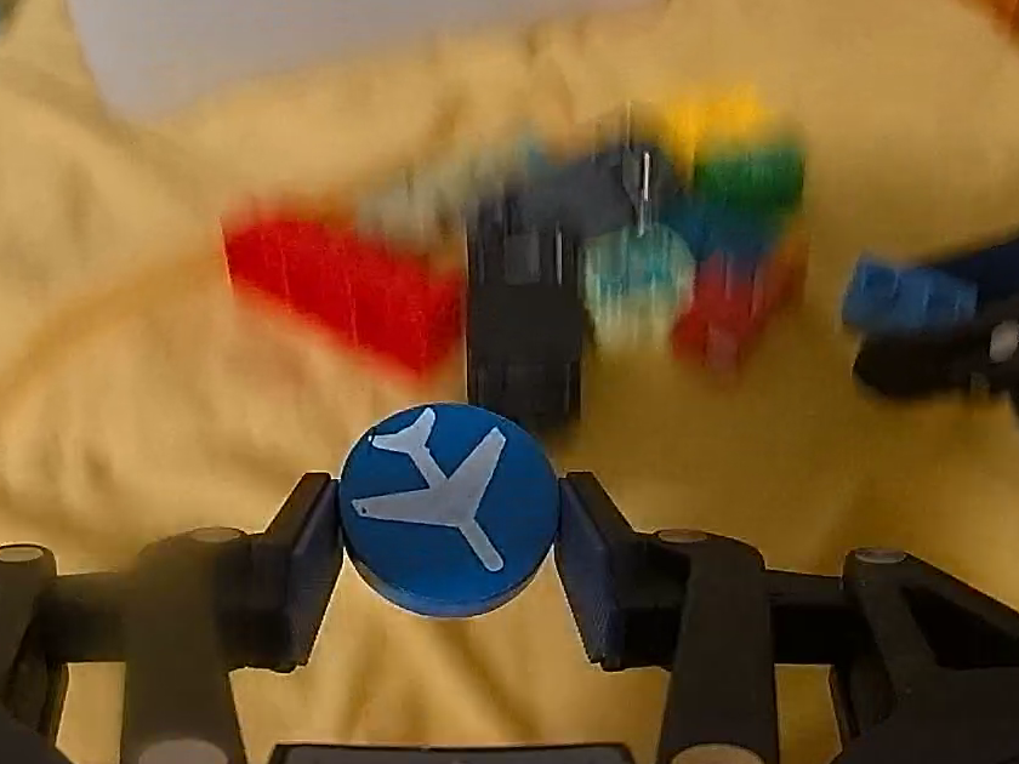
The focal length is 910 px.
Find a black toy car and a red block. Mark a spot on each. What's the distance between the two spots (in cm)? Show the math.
Black toy car: at (527, 309), depth ≈ 24.3 cm
Red block: at (345, 285), depth ≈ 24.2 cm
Difference across the image ≈ 4.9 cm
Depth difference = 24.3 − 24.2 = 0.1 cm
Straight-line distance = √(difference across the image² + depth difference²) = √(4.9² + 0.1²) = 4.9 cm
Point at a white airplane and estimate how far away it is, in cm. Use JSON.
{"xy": [447, 509], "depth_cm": 14.1}
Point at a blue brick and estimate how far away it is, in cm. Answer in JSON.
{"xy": [909, 294], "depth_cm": 19.3}
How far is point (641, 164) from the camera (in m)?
0.261
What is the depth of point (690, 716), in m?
0.067
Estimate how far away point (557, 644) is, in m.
0.193
